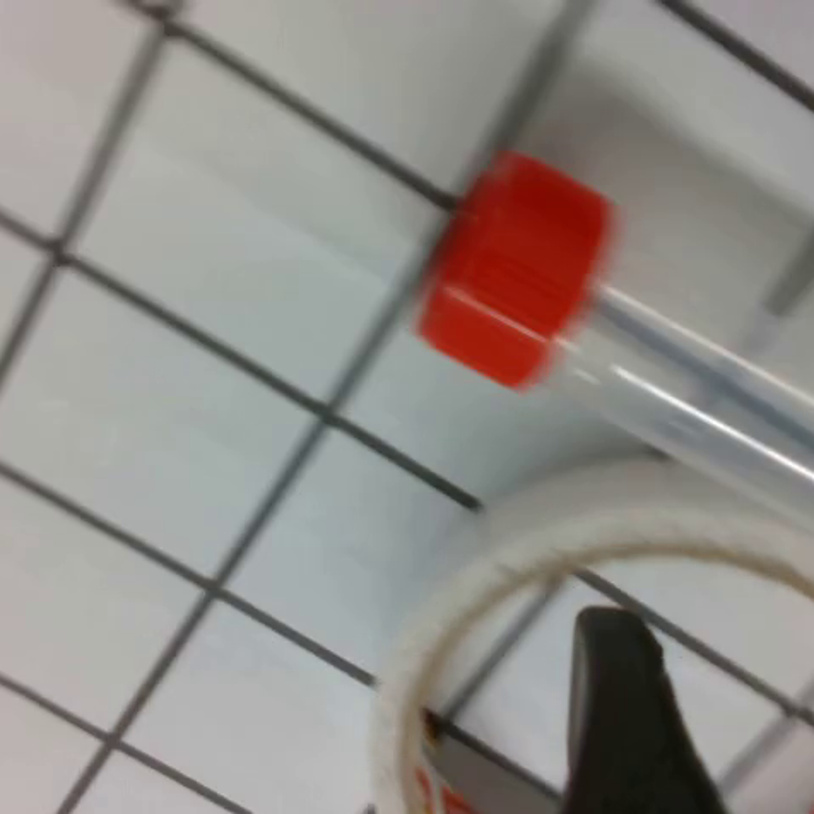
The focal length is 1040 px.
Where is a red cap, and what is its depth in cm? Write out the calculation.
Pixel: (515, 267)
Opposite edges: (465, 364), (568, 177)
Size in the image = √((568 - 465)² + (364 - 177)²) = 213 px
Physical size ≈ 2.8 cm
Distance = focal length · physical size / size in the image = 1040 · 2.8 / 213 = 13.7 cm
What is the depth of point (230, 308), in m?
0.166
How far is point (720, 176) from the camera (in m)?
0.157
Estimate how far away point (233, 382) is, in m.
0.171
